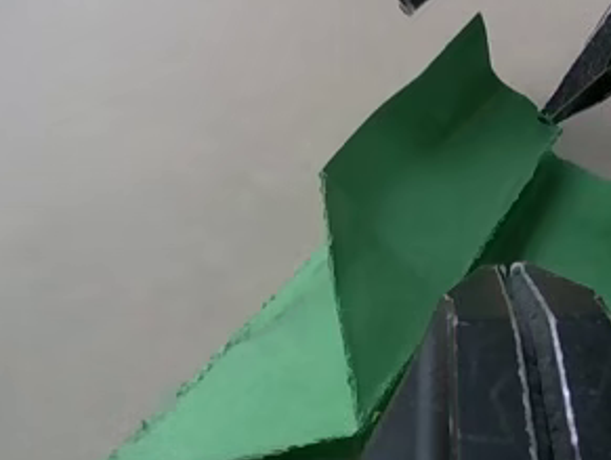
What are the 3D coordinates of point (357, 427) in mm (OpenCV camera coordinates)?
(11, 40, 167)

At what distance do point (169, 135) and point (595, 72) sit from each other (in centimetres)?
11.1

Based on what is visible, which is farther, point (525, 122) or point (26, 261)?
point (525, 122)

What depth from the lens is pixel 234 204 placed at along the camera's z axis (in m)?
0.21

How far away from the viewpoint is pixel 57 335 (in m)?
0.18

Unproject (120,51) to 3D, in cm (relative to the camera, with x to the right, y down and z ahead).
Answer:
(-5.1, -5.1, 24.8)

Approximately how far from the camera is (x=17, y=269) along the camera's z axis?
7.62 inches

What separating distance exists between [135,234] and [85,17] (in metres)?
0.09

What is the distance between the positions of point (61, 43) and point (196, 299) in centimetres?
10.0

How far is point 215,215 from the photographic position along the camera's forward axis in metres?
0.21

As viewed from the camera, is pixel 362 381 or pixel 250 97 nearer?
pixel 362 381

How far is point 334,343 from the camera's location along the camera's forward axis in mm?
181

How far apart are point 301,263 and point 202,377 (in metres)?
0.04

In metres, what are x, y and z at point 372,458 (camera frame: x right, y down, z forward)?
(0.006, 0.019, 0.069)

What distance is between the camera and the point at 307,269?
19.6cm

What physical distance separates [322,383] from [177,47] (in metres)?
0.12

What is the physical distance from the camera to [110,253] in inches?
7.80

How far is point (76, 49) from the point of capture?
9.72 inches

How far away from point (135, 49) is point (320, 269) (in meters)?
0.10

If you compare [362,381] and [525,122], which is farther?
[525,122]

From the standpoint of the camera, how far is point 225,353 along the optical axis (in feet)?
0.59
